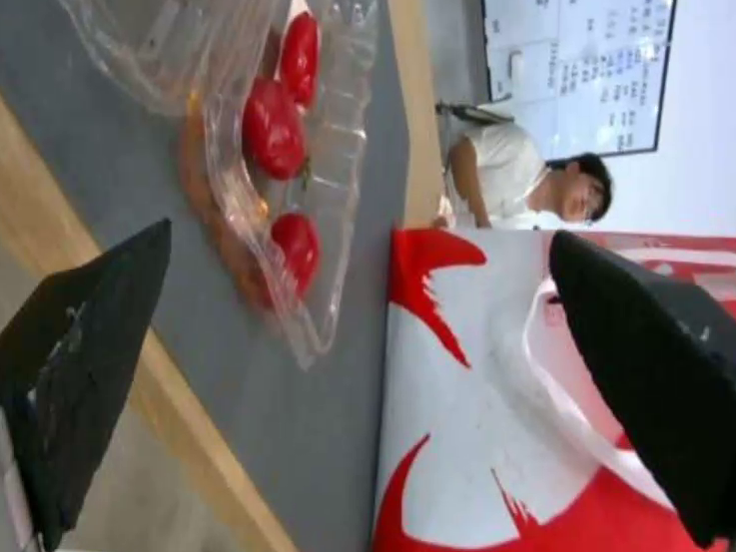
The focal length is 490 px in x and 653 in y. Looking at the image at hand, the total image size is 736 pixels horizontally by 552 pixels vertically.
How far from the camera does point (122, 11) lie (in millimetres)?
128

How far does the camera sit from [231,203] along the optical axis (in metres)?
0.16

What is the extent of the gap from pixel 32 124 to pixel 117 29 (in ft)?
0.11

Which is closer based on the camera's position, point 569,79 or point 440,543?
point 440,543

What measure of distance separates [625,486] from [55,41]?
0.31m

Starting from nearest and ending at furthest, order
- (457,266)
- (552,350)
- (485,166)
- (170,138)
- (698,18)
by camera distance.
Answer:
(170,138), (552,350), (457,266), (485,166), (698,18)

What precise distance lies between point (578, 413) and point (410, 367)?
5.30 inches

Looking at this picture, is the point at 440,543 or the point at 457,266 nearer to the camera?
the point at 440,543

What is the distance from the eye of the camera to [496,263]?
0.40 meters

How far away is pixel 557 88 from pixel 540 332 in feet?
9.78

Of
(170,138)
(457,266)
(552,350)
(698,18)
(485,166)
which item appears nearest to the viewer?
(170,138)

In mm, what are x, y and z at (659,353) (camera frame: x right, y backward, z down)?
(52, -92, 10)

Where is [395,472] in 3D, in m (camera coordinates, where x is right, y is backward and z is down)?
(0.019, -0.363, 0.107)

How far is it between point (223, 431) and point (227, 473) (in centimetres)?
1.2

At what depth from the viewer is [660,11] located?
261.0cm

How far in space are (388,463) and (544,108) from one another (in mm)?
3061

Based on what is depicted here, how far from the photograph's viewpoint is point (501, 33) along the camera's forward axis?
9.352ft

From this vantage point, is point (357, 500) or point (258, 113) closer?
point (258, 113)

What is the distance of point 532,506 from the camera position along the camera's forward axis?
0.31 meters

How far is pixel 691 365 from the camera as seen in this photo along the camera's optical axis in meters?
0.09

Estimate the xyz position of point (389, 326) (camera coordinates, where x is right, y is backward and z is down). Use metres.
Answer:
(0.018, -0.425, 0.032)

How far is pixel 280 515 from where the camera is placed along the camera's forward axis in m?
0.21

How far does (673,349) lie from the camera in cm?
8.9
